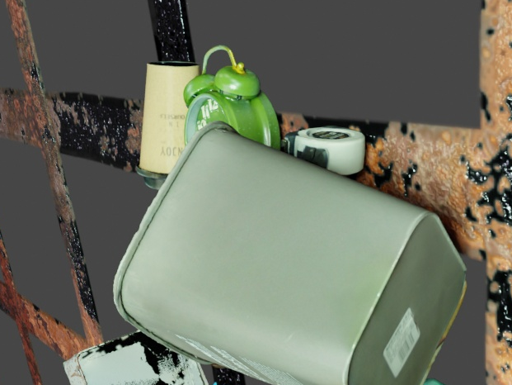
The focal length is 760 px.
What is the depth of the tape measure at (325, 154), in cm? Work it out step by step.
Edge pixels: (284, 144), (365, 153)
Real size parallel to the image plane ≈ 7.4 cm
Size in pixels = sqrt((365 - 284)^2 + (153 - 144)^2) = 81 px
Depth = focal length * real size / size in pixels = 760 * 7.4 / 81 = 69.4 cm
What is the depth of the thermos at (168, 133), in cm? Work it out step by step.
Edge pixels: (170, 61), (157, 189)
Real size parallel to the image plane ≈ 15.0 cm
Size in pixels = sqrt((170 - 157)^2 + (189 - 61)^2) = 129 px
Depth = focal length * real size / size in pixels = 760 * 15.0 / 129 = 88.4 cm
